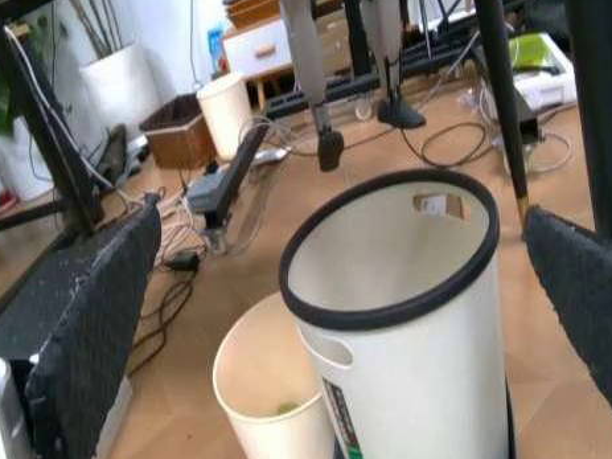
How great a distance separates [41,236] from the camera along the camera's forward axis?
7.542 feet

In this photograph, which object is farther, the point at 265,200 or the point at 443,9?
the point at 443,9

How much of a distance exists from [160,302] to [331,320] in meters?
1.146

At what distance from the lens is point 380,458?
1.389 feet

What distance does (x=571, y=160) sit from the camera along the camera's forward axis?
122.1 centimetres

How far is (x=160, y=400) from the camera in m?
1.066

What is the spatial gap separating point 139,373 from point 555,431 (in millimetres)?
981

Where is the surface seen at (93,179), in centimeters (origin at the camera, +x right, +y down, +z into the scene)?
(-115.5, -20.2, 226.7)

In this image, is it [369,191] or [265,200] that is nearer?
[369,191]

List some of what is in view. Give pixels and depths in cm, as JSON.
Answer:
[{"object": "grey bin", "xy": [401, 340], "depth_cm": 35.1}]

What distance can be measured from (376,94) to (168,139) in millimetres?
1074

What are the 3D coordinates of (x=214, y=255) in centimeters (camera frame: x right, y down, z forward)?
(-32.3, 7.0, 149.3)

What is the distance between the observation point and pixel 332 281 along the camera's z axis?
20.65 inches

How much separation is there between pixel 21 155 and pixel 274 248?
7.314 ft

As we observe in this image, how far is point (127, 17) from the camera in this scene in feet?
9.203

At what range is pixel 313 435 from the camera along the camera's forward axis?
578 millimetres

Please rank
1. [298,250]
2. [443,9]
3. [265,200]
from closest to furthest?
[298,250], [265,200], [443,9]

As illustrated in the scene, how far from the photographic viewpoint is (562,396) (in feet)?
2.428
